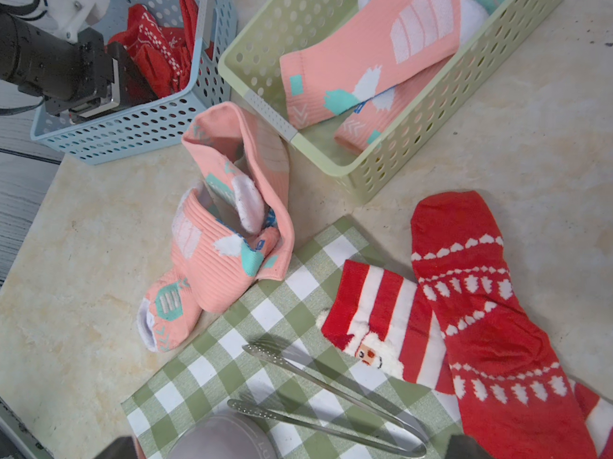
Input: Is the closest approach of the TCP's axis to the green basket near (365, 175) within 40 mm?
Output: nope
Input: how far is the checked cloth near (289, 304) off the gripper centerline, left or right? Use mm.
Output: left 7 mm
Input: Would the gripper still be short of the green basket near (365, 175) after advancing 500 mm in the direction it points?
Output: nope
Input: Would the checked cloth near (289, 304) remain out ahead of the end effector after it moves 400 mm forward?
Output: nope
